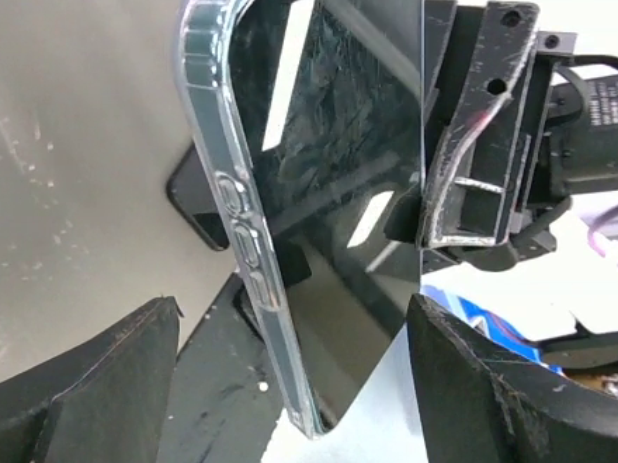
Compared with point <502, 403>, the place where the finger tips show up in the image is higher.
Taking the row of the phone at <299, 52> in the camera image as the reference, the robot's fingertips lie below it.
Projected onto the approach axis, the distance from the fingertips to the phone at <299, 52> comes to 1.6 cm.
